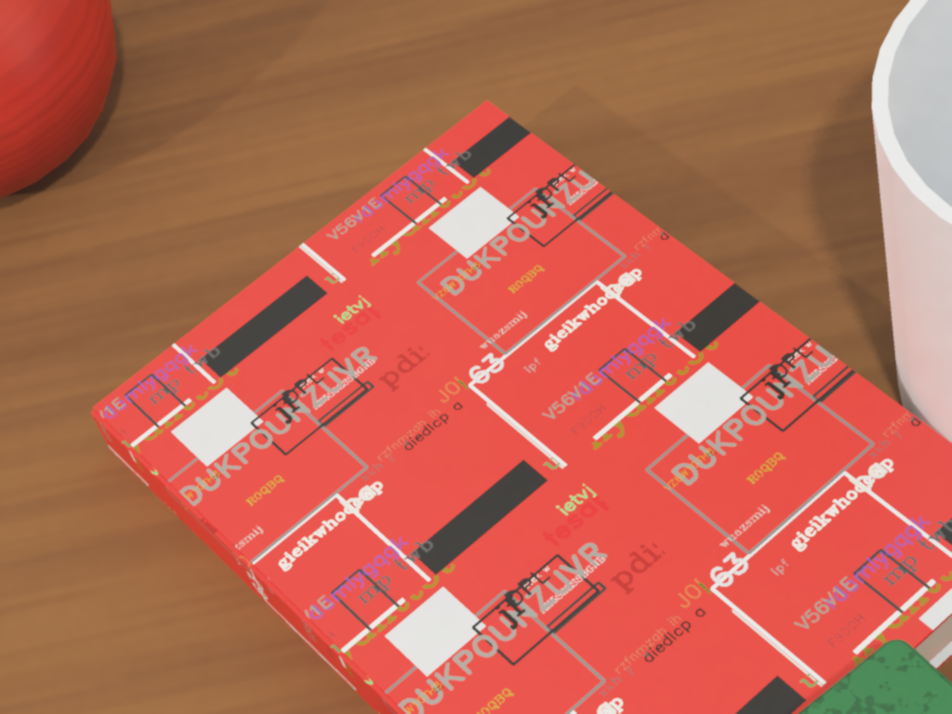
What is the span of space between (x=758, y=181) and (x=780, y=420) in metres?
0.083

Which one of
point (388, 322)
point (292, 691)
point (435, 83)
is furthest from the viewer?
point (435, 83)

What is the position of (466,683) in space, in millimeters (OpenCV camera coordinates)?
(-2, 67, 510)

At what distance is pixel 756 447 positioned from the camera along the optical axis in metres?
0.531

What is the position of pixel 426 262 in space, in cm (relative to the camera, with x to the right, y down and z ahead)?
(-1.1, -2.2, 57.9)

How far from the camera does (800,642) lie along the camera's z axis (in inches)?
19.74

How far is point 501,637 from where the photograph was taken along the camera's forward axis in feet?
1.691

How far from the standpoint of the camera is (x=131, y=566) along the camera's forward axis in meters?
0.564

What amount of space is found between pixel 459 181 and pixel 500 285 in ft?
0.112

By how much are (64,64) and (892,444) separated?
219 millimetres

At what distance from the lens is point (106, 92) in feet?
2.043

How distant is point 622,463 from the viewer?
53.5 cm

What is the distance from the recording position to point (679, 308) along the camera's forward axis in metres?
0.557

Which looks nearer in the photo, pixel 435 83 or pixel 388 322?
pixel 388 322

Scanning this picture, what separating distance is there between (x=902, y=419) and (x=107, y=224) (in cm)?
21.3

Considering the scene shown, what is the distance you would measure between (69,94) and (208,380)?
0.085 meters

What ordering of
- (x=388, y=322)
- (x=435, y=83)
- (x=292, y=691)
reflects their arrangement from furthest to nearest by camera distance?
(x=435, y=83) > (x=388, y=322) > (x=292, y=691)

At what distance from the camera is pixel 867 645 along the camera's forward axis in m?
0.498

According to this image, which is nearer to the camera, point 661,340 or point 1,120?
point 661,340

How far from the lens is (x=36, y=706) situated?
0.546 metres

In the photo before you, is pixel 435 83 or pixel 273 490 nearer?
pixel 273 490

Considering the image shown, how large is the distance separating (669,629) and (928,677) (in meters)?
0.061

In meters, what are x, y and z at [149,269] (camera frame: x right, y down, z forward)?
(-0.080, -0.022, 0.616)
